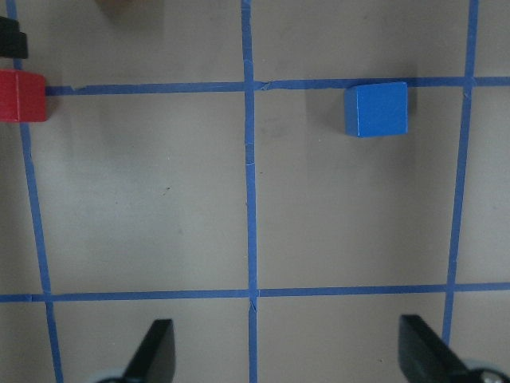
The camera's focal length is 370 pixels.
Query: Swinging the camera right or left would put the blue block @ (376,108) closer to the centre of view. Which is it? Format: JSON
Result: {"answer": "right"}
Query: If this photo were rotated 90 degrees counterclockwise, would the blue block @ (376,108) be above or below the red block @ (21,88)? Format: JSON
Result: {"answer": "above"}
